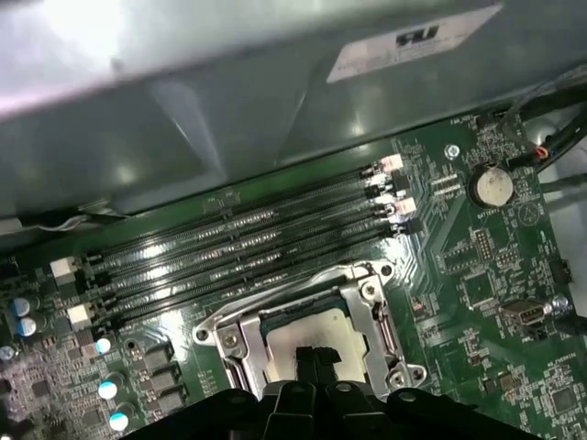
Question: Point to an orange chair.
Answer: orange chair not found

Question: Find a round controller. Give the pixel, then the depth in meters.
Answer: can't see any round controller

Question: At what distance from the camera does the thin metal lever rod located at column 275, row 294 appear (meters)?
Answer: ~0.173m

